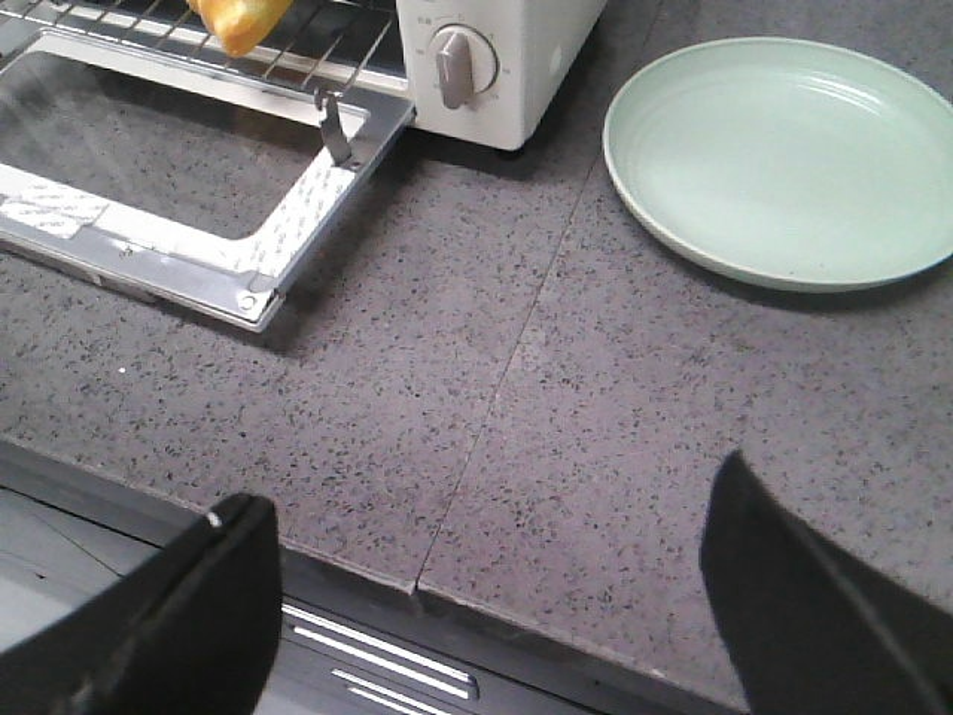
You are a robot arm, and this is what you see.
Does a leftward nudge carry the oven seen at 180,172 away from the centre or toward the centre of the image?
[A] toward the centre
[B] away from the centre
[B] away from the centre

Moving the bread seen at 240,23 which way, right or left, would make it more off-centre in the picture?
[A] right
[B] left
[B] left

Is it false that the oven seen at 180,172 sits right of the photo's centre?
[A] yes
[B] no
[A] yes

